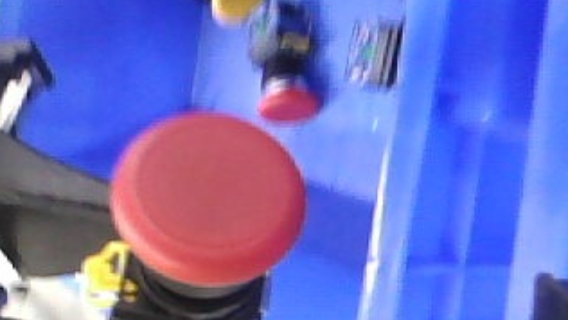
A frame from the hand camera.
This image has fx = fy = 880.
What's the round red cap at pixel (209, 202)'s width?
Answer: The round red cap at pixel (209, 202): about 3.7 centimetres.
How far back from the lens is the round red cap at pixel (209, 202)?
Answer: That's 16.4 centimetres.
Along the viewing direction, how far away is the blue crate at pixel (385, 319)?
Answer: Roughly 24.1 centimetres.
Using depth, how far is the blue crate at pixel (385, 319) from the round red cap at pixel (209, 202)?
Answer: Somewhere around 9.7 centimetres.
